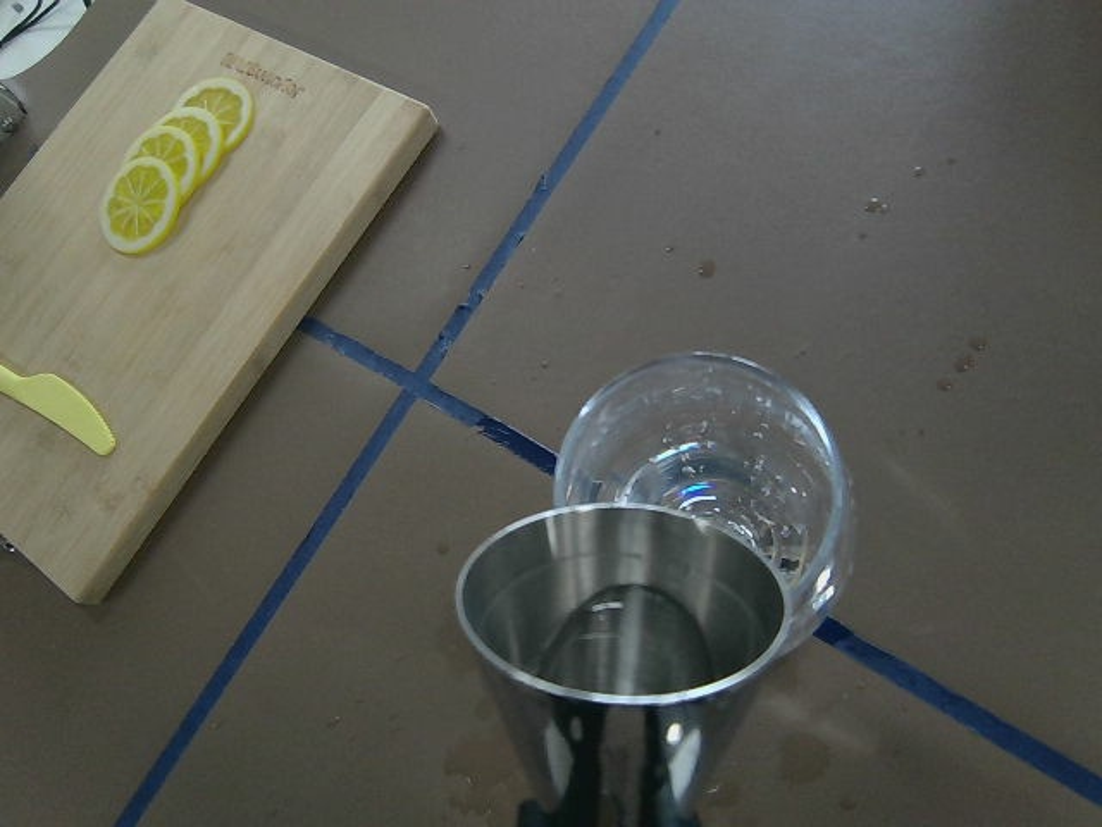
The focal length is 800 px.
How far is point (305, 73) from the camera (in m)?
0.49
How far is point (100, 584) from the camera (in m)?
0.42
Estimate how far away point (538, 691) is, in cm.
15.3
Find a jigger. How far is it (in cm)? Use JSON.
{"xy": [622, 624], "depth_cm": 19.2}
